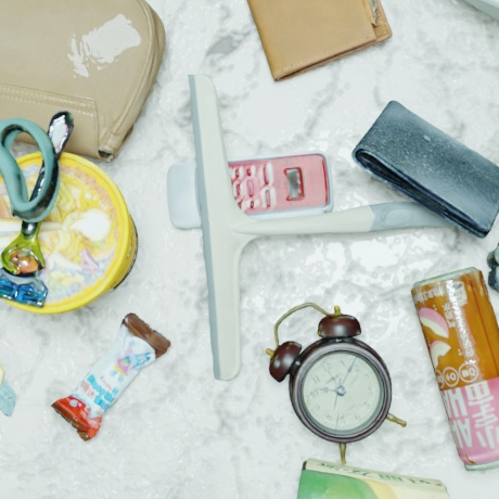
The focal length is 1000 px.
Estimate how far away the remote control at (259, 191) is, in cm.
81.7
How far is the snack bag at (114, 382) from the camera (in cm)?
80.1
